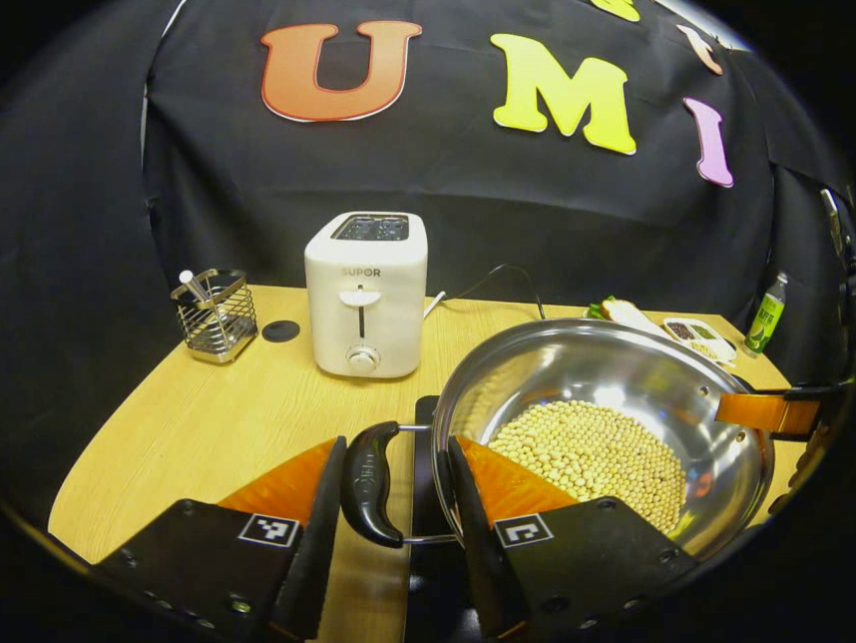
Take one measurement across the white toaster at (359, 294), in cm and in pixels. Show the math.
Real span ≈ 10.9 cm
Edges: (308, 294), (425, 294)
Span in the image = 425 - 308 = 117 px
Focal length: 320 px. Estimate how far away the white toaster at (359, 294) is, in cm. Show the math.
Distance = focal length · real span / span in the image = 320 · 10.9 / 117 = 29.8 cm
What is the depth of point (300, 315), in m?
0.452
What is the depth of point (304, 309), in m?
0.470
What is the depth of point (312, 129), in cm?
46.0
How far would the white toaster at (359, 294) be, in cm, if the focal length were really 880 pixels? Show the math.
Distance = focal length · real span / span in the image = 880 · 10.9 / 117 = 82.0 cm
